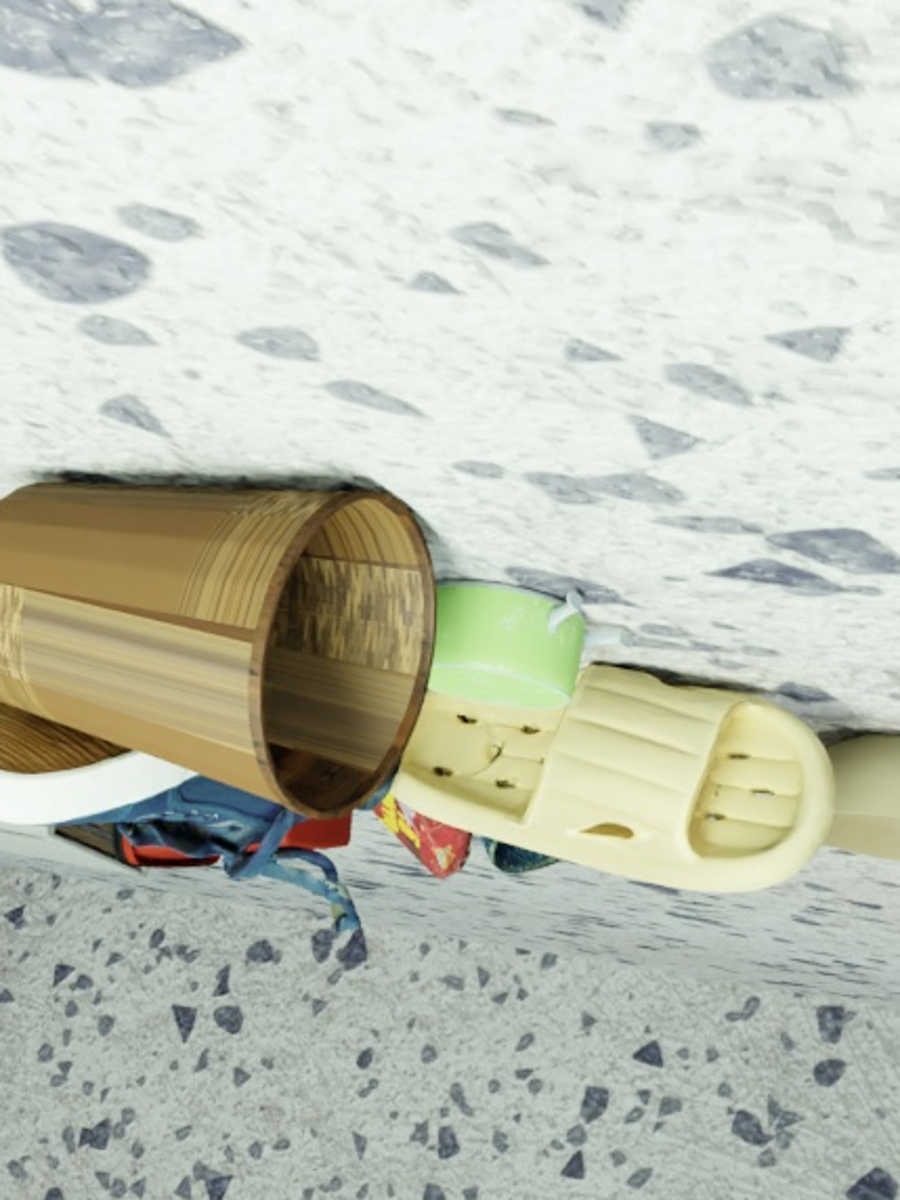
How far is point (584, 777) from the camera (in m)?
0.946
